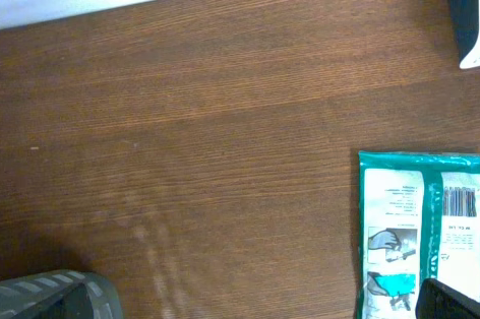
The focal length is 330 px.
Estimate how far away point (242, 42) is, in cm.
38.5
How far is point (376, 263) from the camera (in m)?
0.346
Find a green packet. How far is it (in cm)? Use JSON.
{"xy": [425, 191], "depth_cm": 34.6}
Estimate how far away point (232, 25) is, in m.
0.386
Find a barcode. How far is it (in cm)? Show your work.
Location: (460, 201)
Endpoints: (443, 201), (474, 202)
Apparent size = √((474 - 443)² + (202 - 201)²) = 31 px
Physical size ≈ 3.3 cm
Distance = focal length · physical size / apparent size = 330 · 3.3 / 31 = 35.1 cm
